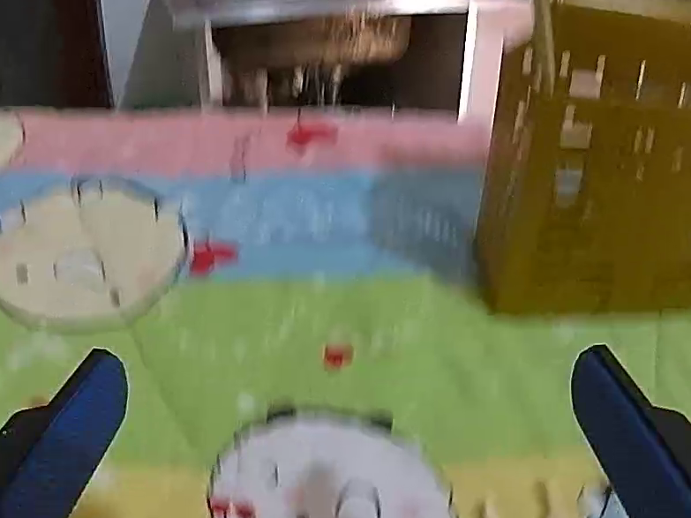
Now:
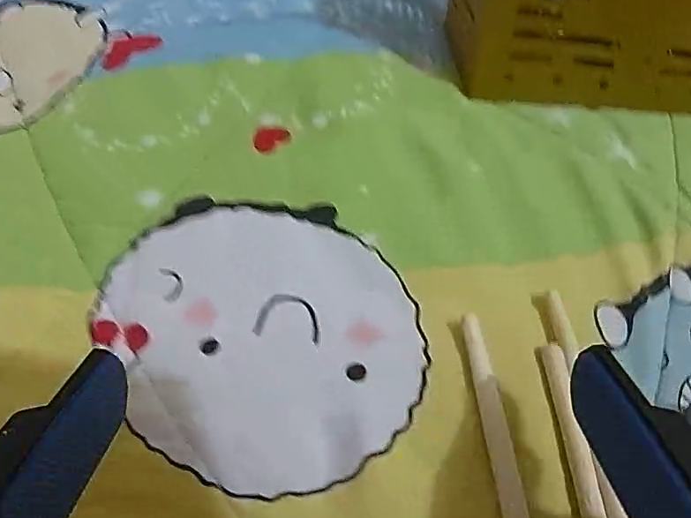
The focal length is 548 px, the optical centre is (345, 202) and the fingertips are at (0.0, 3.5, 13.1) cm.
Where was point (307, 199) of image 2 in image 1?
[369, 406]
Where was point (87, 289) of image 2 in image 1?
[202, 472]
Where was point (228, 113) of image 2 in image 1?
[302, 330]
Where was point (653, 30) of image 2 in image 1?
[646, 254]
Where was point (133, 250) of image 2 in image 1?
[237, 442]
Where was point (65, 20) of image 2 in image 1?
[145, 213]
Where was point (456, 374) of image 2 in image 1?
out of view
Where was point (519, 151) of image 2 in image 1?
[530, 368]
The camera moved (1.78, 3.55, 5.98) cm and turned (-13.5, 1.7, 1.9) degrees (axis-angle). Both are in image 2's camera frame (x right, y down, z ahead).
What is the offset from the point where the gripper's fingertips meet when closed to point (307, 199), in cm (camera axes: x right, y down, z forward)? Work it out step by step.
Same point in image 1: (369, 406)
Lens distortion: too large to triangulate
Depth by eye ≈ 18.0 cm
Right of the camera = (x - centre x) · depth / focal length = (307 - 345) · 18.0 / 548 = -1.2 cm
Down from the camera = (y - centre y) · depth / focal length = (199 - 202) · 18.0 / 548 = -0.1 cm
From the fingertips = (right, down, depth) - fingertips = (-1.2, -0.1, 18.0) - (0.0, 3.5, 13.1) = (-1.2, -3.6, 4.9) cm
Would the fingertips close on that exact spot? no
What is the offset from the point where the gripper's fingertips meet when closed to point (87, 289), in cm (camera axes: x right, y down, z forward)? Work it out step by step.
Same point in image 1: (202, 472)
Lens distortion: significant, but it mostly cancels in the depth
Without the rotation = (202, 472) rotated by (13.5, -1.7, -1.9) degrees = (203, 332)
Parallax in x = 203 - 87 = 116 px
Pixels from centre = 203 - 345 = -142 px
Depth = (focal length · move right - pixels from centre · move ahead) / parallax = (548 · 1.78 - (-142) · 5.98) / 116 = (975.44 - (-849.16)) / 116 = 1824.6 / 116 = 15.7 cm
Right of the camera ≈ -8.1 cm
Down from the camera ≈ 2.7 cm
From the fingertips = (right, down, depth) - fingertips = (-8.1, 2.7, 15.7) - (0.0, 3.5, 13.1) = (-8.1, -0.8, 2.6) cm
Would the fingertips close on that exact spot? no
